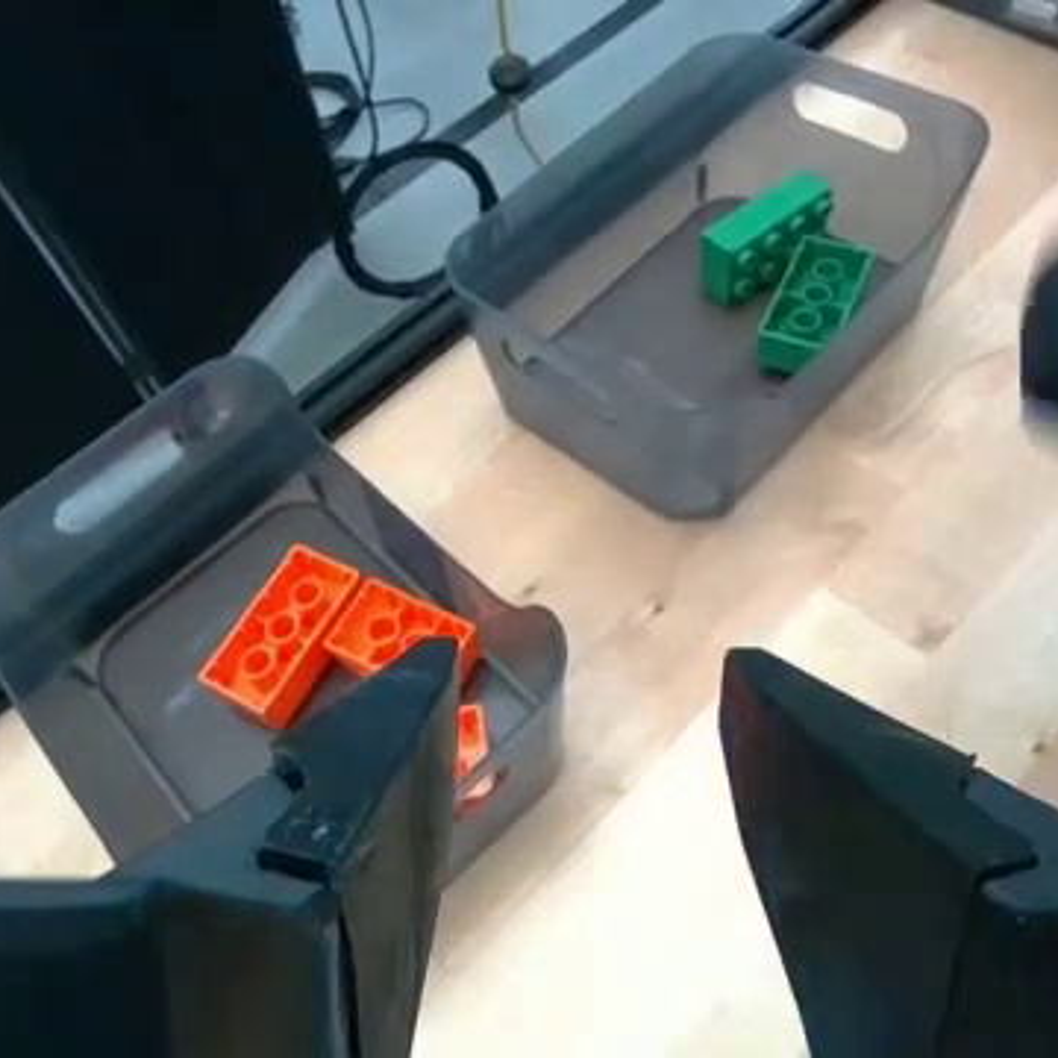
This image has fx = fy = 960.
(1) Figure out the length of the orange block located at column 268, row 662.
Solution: It measures roughly 6.5 cm.
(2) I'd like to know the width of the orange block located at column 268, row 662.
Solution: 3.7 cm or so.
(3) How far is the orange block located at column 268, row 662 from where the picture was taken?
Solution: Roughly 34.9 cm from the viewpoint.
